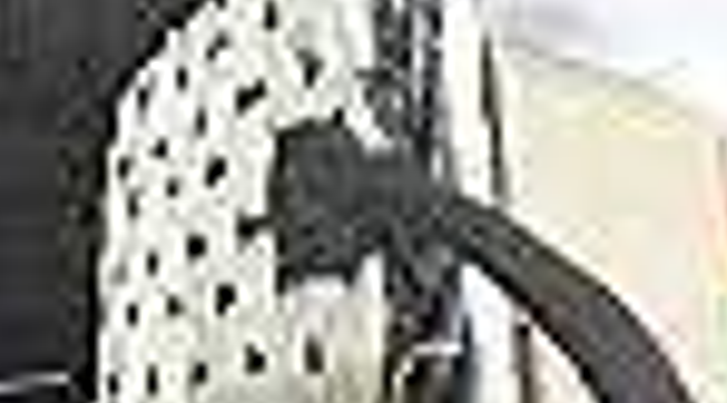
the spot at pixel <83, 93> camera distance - 32 in
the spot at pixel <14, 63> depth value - 31 in
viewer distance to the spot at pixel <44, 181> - 32 in
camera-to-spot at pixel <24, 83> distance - 32 in
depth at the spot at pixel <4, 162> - 31 in
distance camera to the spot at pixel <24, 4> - 32 in
